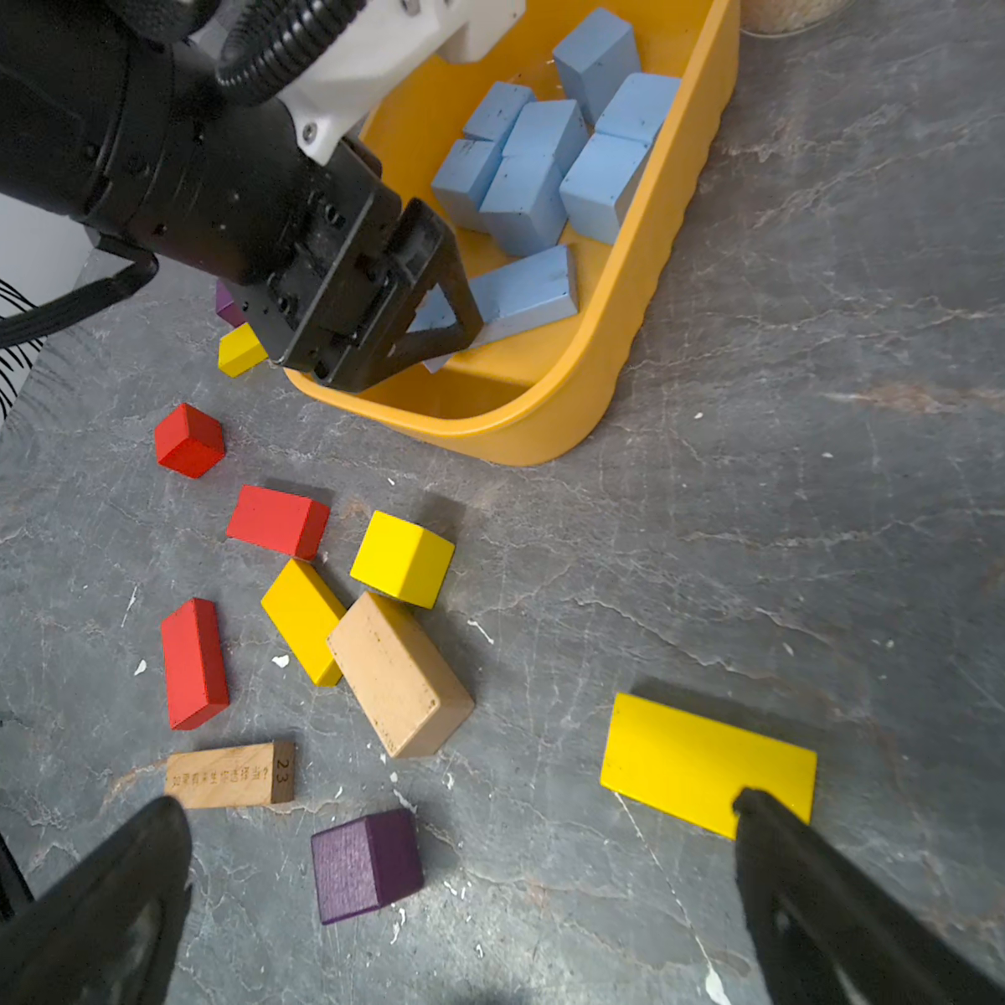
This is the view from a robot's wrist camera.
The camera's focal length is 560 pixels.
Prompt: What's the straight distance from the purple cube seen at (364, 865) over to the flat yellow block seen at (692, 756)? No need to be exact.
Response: Roughly 12 cm

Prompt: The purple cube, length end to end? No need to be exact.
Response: Roughly 4 cm

